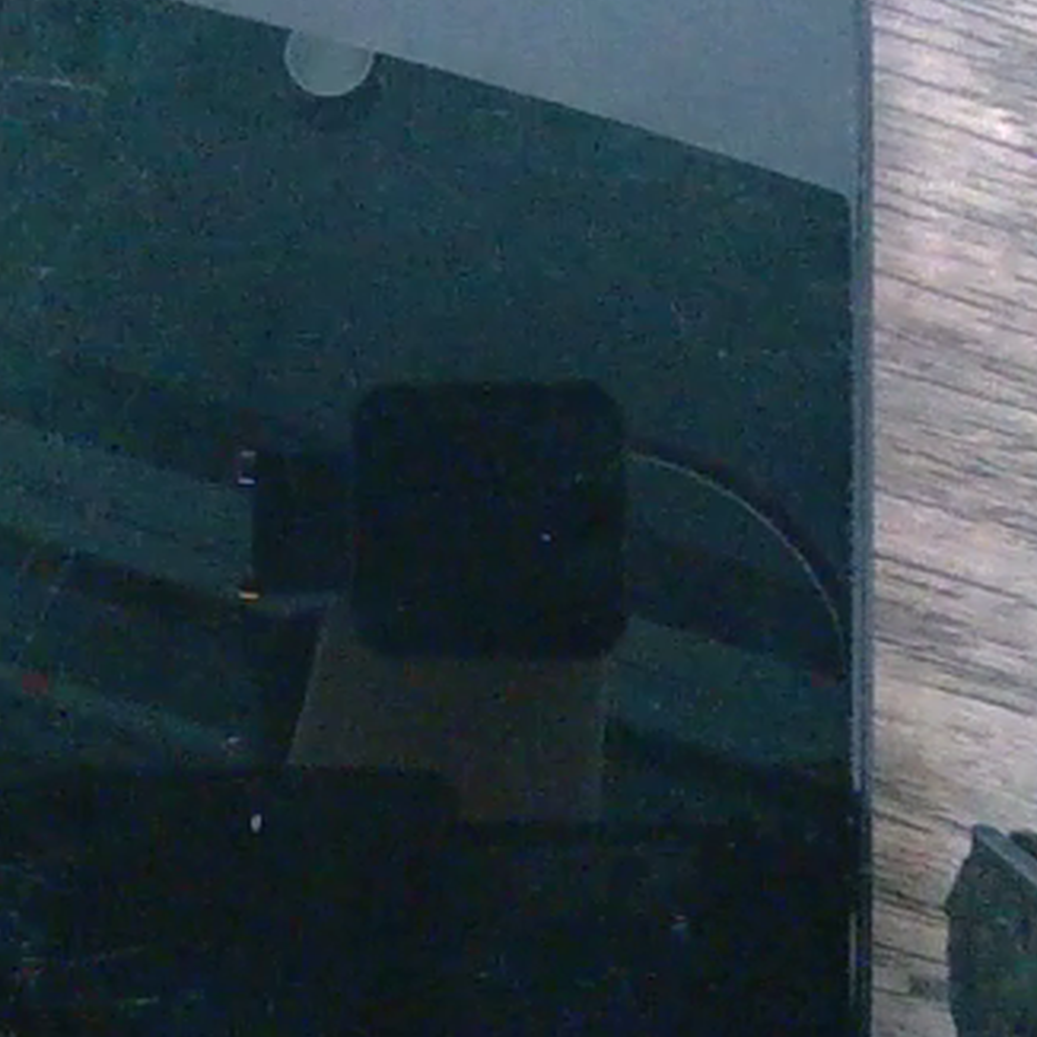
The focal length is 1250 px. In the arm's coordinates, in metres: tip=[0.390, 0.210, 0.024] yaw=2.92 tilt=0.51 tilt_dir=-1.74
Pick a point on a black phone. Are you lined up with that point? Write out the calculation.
Black phone: at (408, 809)
Spot straight below the gripper: (418, 906)
Offset right in the image ≈ -0.001 m
Offset up in the image ≈ 0.007 m
Image right, in the arm's axes = (cos(yaw), sin(yaw)) = (cos(2.92), sin(2.92)) = (-0.976, 0.220)
Image up, in the arm's axes = (-sin(yaw), cos(yaw)) = (-0.220, -0.976)
Move = offset right · image right + offset up · image up = -0.001 · (-0.976, 0.220) + 0.007 · (-0.220, -0.976) = (-0.001, -0.007) m
Target = tip + move = (0.390, 0.210) + (-0.001, -0.007) = (0.389, 0.203) m
Length of the move = √((-0.001)² + (-0.007)²) = 0.007 m
Lined up (within 0.02 m)? 0.007 < 0.02, so yes
